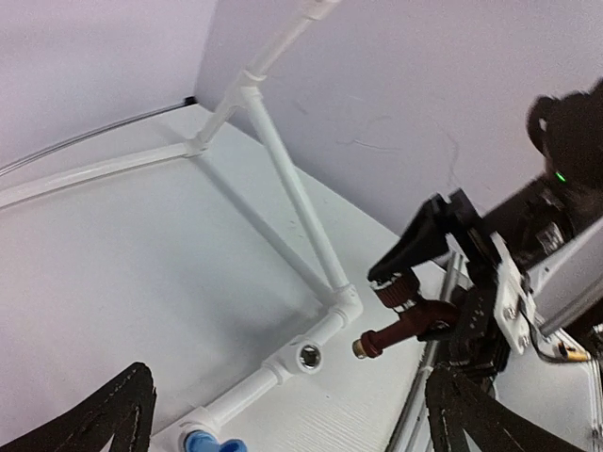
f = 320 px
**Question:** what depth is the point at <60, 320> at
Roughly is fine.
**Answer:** 29 centimeters

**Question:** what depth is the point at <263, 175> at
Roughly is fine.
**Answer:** 62 centimeters

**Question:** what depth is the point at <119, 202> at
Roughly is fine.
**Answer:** 45 centimeters

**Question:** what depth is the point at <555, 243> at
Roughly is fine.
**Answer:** 17 centimeters

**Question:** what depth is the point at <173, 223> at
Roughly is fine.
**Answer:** 46 centimeters

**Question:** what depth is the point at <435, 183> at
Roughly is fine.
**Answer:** 58 centimeters

